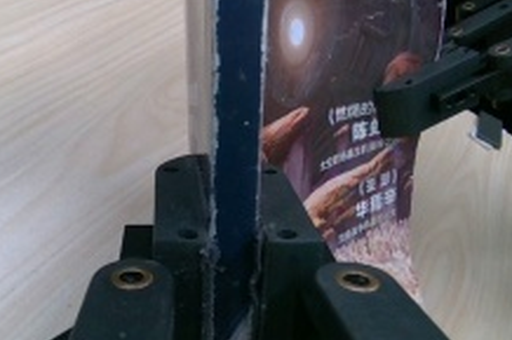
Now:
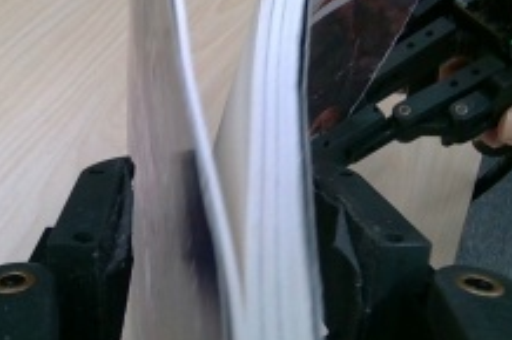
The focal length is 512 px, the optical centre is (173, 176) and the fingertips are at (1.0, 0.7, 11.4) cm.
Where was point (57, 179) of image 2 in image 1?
[89, 143]
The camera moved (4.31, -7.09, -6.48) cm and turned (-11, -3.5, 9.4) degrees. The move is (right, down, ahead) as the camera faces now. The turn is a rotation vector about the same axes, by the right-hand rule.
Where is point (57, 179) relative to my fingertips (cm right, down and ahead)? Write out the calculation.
Match in image 1: (89, 143)
Lens distortion: small
Corrected for the turn = (89, 143) rotated by (11, 3.5, -9.4) degrees = (106, 55)
Disparity in y = 55 − 179 = -124 px
Pixels from centre = 55 − 176 = -121 px
Depth = (focal length × move down − pixels from centre × move ahead) / disparity = (512 × (-7.09) − (-121) × (-6.48)) / (-124) = (-3630.08 − 784.08) / (-124) = -4414.16 / (-124) = 35.6 cm
Right of the camera = (x − centre x) × depth / focal length = (57 − 173) × 35.6 / 512 = -8.1 cm
Down from the camera = (y − centre y) × depth / focal length = (179 − 176) × 35.6 / 512 = 0.2 cm
From the fingertips = (right, down, depth) − fingertips = (-8.1, 0.2, 35.6) − (1.0, 0.7, 11.4) = (-9.1, -0.5, 24.2) cm
Between the fingers? no
